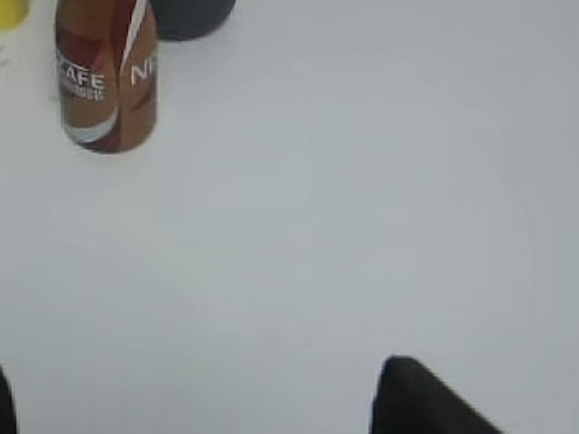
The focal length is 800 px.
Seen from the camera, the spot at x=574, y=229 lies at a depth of 48 cm.
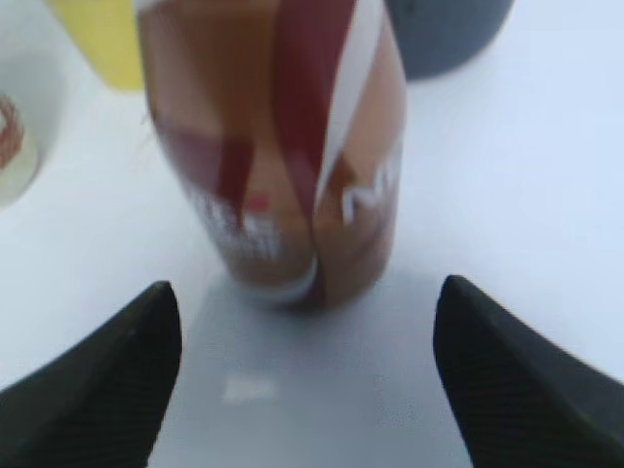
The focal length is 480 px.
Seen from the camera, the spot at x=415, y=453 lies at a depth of 12 cm.
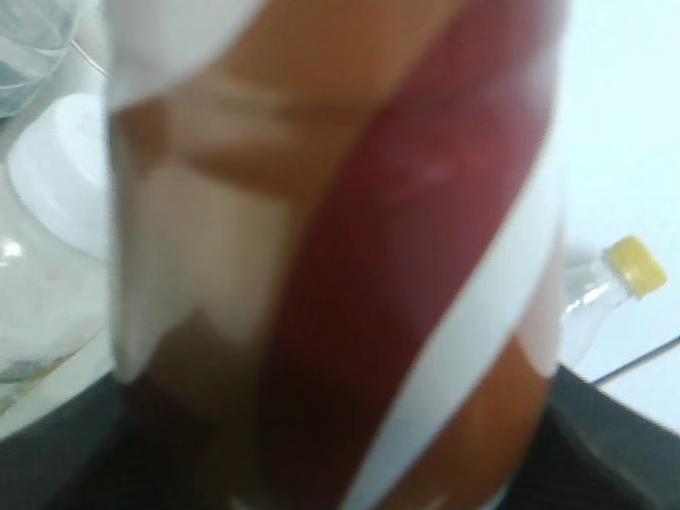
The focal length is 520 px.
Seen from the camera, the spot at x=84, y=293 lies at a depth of 13 cm.
